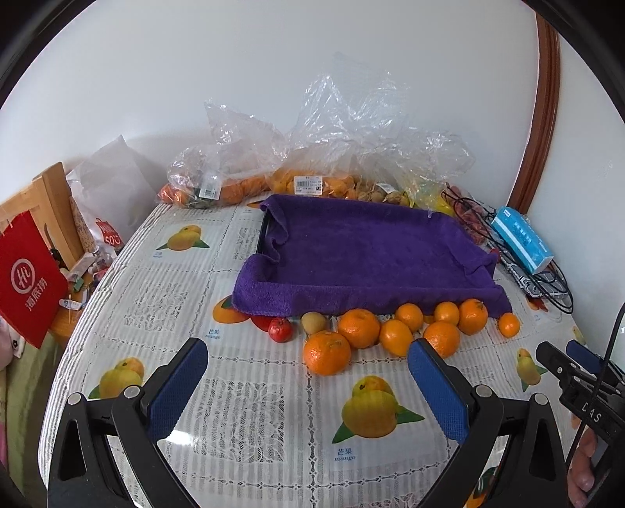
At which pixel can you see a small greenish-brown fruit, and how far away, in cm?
(313, 322), 23.0 cm

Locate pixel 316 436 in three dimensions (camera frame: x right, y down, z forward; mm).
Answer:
(6, 135, 162)

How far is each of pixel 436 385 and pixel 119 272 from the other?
15.08 inches

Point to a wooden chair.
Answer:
(51, 211)

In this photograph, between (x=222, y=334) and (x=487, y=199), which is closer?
(x=222, y=334)

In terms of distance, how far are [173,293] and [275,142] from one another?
25.4 centimetres

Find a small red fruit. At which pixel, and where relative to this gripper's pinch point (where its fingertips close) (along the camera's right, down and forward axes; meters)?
(280, 329), offset (-0.026, 0.021, 0.092)

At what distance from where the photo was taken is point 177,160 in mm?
326

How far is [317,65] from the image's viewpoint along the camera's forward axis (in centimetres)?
36.3

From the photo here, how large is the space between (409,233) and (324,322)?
25.3 centimetres

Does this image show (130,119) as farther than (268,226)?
Yes

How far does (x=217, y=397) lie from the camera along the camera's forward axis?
17.9 centimetres

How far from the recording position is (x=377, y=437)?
0.161 meters

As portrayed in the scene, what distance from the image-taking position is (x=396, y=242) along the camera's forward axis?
36.6 cm

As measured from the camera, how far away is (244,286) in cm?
24.0

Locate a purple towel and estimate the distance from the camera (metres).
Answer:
(363, 250), 0.342 metres

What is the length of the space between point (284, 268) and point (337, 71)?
0.337m

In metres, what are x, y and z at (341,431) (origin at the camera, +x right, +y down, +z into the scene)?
(0.027, 0.134, 0.166)

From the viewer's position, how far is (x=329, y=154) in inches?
15.03

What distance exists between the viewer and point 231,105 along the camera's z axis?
415 mm

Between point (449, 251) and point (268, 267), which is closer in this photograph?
point (268, 267)
